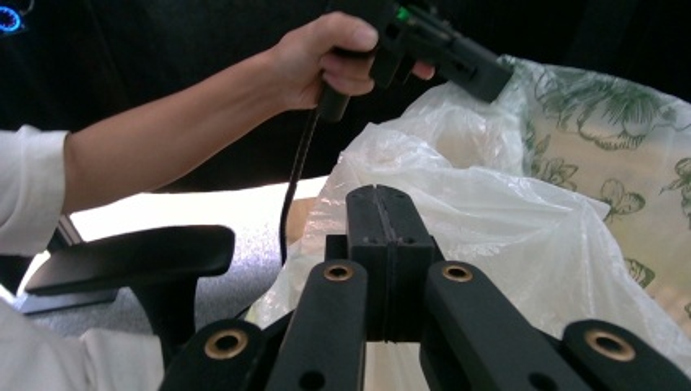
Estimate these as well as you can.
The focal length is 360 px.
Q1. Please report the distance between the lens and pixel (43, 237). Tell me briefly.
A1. Along the camera's viewing axis, pixel (43, 237) is 34.4 centimetres out.

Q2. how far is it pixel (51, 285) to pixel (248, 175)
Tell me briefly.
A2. Measured point to point, pixel (51, 285) and pixel (248, 175) are 94.5 centimetres apart.

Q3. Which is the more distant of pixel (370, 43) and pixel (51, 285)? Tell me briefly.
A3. Comparing pixel (370, 43) with pixel (51, 285), the object at greater depth is pixel (51, 285).

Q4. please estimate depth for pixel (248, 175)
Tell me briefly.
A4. Looking through the camera, pixel (248, 175) is about 137.1 centimetres away.

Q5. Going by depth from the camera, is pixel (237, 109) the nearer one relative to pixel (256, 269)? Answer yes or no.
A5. Yes.

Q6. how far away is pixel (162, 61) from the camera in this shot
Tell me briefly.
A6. Measured from the camera, pixel (162, 61) is 105.5 centimetres away.

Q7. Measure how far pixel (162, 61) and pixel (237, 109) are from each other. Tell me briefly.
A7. The distance of pixel (162, 61) from pixel (237, 109) is about 91.8 centimetres.

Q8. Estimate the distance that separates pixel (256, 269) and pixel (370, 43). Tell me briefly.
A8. The direct distance between pixel (256, 269) and pixel (370, 43) works out to 120.9 centimetres.

